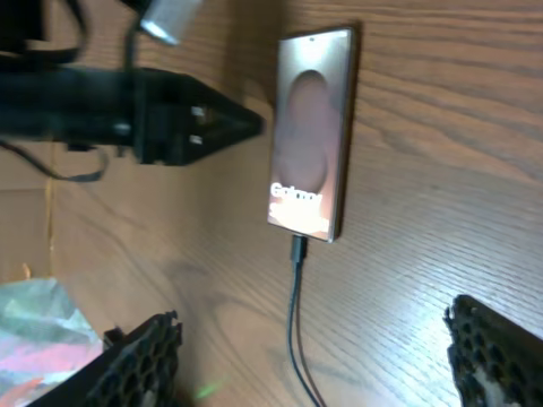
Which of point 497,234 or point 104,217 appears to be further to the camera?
point 104,217

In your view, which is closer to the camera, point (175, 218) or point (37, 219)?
point (175, 218)

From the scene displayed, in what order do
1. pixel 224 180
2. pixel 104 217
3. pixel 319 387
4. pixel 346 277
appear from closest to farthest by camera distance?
pixel 346 277 < pixel 319 387 < pixel 224 180 < pixel 104 217

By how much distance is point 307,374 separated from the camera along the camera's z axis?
0.326m

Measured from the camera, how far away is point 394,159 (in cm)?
25.2

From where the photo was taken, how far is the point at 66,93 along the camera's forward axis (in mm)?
262

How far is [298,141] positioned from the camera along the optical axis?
0.303 meters

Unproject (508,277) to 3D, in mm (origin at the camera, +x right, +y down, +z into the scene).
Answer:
(139, 44, 205)

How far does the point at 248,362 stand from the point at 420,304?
0.691 ft

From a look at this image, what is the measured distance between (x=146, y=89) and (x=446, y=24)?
0.681ft

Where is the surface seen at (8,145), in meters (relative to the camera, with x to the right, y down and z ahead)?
(-0.183, -0.041, 0.269)

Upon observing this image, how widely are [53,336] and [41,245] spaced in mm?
247

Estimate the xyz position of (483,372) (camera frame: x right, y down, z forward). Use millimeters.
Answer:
(47, 38, 78)

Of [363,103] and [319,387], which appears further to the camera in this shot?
[319,387]

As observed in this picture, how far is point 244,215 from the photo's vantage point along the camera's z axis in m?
0.372

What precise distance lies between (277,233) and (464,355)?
25.8 centimetres

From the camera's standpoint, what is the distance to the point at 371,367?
0.277m

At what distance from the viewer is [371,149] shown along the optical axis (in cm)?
26.4

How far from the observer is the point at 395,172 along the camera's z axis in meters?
0.252

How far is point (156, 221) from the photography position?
50.4 cm

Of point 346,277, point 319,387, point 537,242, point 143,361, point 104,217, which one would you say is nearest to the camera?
point 143,361

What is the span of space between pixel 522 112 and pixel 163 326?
0.212m

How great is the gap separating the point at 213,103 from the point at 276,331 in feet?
0.705
